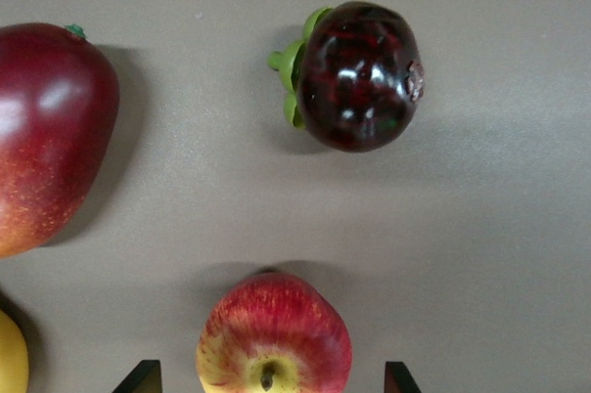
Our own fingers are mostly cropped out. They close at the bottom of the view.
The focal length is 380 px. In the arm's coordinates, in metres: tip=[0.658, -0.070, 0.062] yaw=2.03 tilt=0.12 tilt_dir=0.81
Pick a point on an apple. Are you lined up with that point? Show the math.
Apple: at (275, 349)
Where the gripper would land: (273, 376)
Gap right in the picture ≈ 0.001 m
Gap up in the picture ≈ 0.014 m
Picture right, in the arm's axes = (cos(yaw), sin(yaw)) = (cos(2.03), sin(2.03)) = (-0.443, 0.896)
Picture up, in the arm's axes = (-sin(yaw), cos(yaw)) = (-0.896, -0.443)
Move = gap right × picture right + gap up × picture up = 0.001 × (-0.443, 0.896) + 0.014 × (-0.896, -0.443) = (-0.013, -0.005) m
Goal = tip + move = (0.658, -0.070) + (-0.013, -0.005) = (0.645, -0.075) m
Length of the move = √((-0.013)² + (-0.005)²) = 0.014 m
Lined up (within 0.02 m)? 0.014 < 0.02, so yes
